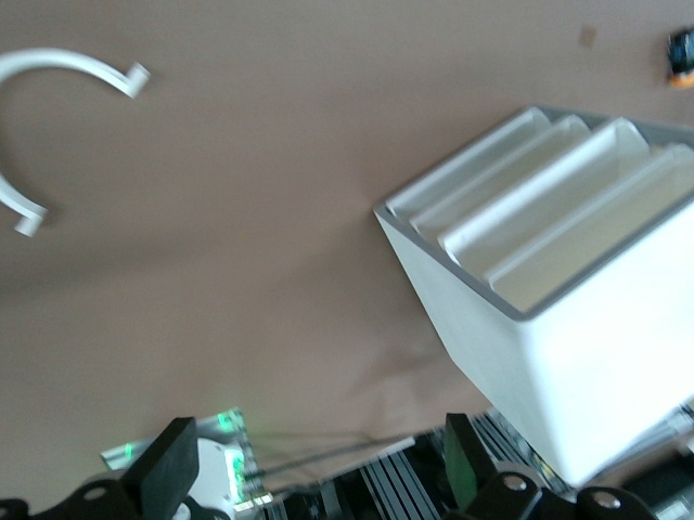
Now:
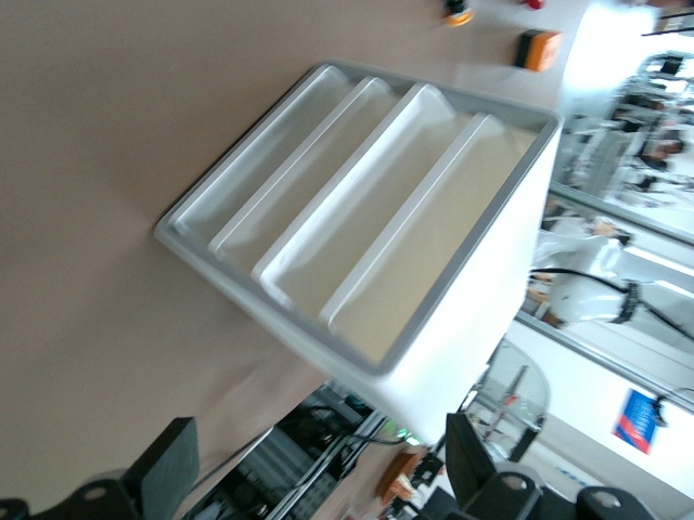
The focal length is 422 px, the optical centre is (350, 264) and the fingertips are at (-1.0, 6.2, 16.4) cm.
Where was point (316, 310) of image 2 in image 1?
[480, 271]
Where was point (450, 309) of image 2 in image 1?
[602, 295]
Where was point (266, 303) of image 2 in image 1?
[441, 264]
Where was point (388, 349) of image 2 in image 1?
[533, 304]
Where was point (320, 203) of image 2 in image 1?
[503, 199]
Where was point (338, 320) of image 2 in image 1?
[497, 285]
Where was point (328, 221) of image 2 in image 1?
[506, 216]
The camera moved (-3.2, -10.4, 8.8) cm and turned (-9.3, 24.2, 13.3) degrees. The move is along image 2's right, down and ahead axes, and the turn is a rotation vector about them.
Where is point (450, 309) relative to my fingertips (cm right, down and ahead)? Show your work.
In image 1: (602, 295)
Lens distortion: small
With the camera's turn undone = (602, 295) rotated by (9.3, -24.2, -13.3) degrees = (394, 194)
Disparity in y = 194 - 309 = -115 px
Pixels from centre = 194 - 264 = -70 px
Depth = (focal length · move down - pixels from centre · move ahead) / disparity = (422 · (-10.4) - (-70) · 8.8) / (-115) = (-4388.8 - (-616)) / (-115) = -3772.8 / (-115) = 32.8 cm
Right of the camera = (x - centre x) · depth / focal length = (450 - 350) · 32.8 / 422 = 7.8 cm
Down from the camera = (y - centre y) · depth / focal length = (309 - 264) · 32.8 / 422 = 3.5 cm
From the fingertips = (right, down, depth) - fingertips = (7.8, 3.5, 32.8) - (-1.0, 6.2, 16.4) = (8.8, -2.7, 16.4) cm
If I closed now, would that point be between the fingertips? no
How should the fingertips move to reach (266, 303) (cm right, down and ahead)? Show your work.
In image 1: (441, 264)
Lens distortion: small
With the camera's turn undone = (441, 264) rotated by (9.3, -24.2, -13.3) degrees = (251, 194)
Disparity in y = 194 - 303 = -109 px
Pixels from centre = 194 - 264 = -70 px
Depth = (focal length · move down - pixels from centre · move ahead) / disparity = (422 · (-10.4) - (-70) · 8.8) / (-109) = (-4388.8 - (-616)) / (-109) = -3772.8 / (-109) = 34.6 cm
Right of the camera = (x - centre x) · depth / focal length = (266 - 350) · 34.6 / 422 = -6.9 cm
Down from the camera = (y - centre y) · depth / focal length = (303 - 264) · 34.6 / 422 = 3.2 cm
From the fingertips = (right, down, depth) - fingertips = (-6.9, 3.2, 34.6) - (-1.0, 6.2, 16.4) = (-5.9, -3.0, 18.2) cm
If I closed now, would that point be between the fingertips? no
